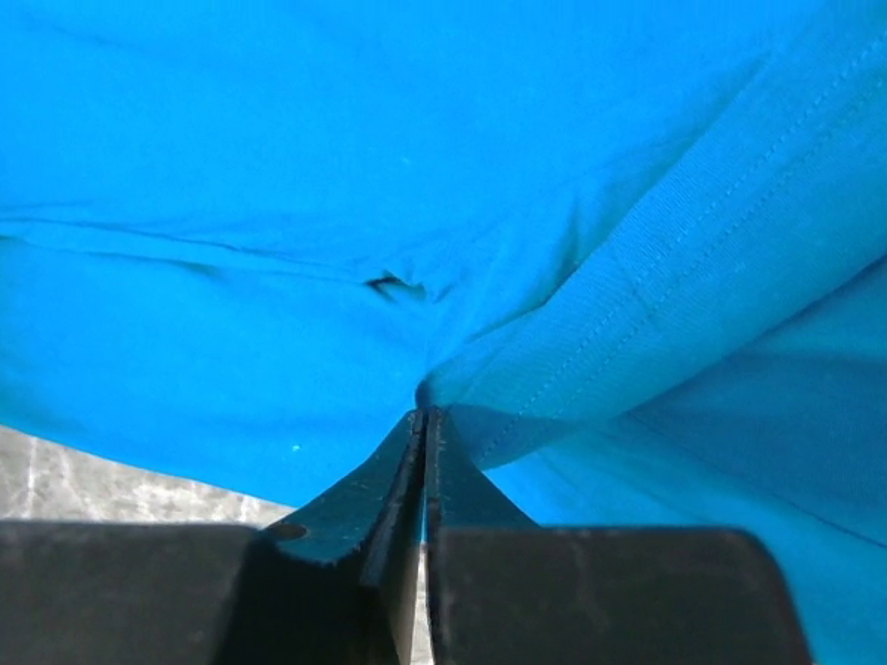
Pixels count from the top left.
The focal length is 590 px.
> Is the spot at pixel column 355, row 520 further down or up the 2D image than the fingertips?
Down.
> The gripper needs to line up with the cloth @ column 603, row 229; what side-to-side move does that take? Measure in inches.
Right by 1.9 in.
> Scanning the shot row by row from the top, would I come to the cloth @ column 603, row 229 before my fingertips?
Yes.
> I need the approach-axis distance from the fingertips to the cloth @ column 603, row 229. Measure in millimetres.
52 mm.
